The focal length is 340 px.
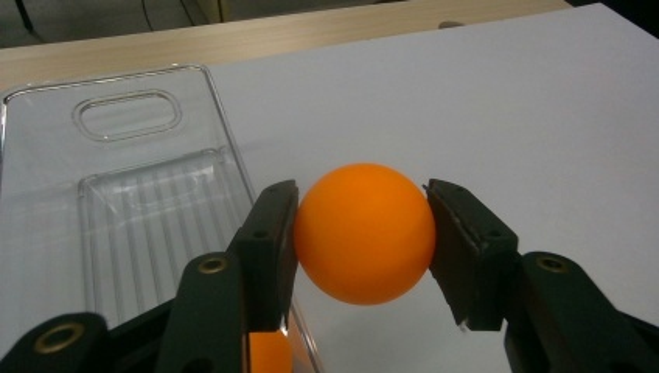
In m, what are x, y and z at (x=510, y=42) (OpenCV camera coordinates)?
(0.216, -0.172, 0.401)

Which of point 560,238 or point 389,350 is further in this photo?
point 560,238

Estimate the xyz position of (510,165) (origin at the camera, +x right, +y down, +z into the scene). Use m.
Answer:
(0.154, -0.018, 0.285)

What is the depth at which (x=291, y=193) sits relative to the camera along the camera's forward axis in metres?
0.097

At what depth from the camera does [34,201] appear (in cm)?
21.3

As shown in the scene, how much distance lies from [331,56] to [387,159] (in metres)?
0.136

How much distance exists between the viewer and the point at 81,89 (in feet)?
0.592

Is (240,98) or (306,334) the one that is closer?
(306,334)

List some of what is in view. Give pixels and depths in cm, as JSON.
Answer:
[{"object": "tray", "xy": [115, 156], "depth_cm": 22.9}, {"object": "ball", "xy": [364, 232], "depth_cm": 7.5}]

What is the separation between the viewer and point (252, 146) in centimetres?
26.2

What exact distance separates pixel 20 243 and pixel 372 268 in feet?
0.751

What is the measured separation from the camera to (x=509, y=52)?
388 mm

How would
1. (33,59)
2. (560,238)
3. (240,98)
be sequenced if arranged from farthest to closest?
(33,59)
(240,98)
(560,238)

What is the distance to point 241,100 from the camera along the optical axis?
29.0cm

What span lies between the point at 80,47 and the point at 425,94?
1.122 ft

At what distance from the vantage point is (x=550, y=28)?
43.4 centimetres

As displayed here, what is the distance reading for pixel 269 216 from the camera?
0.083 metres
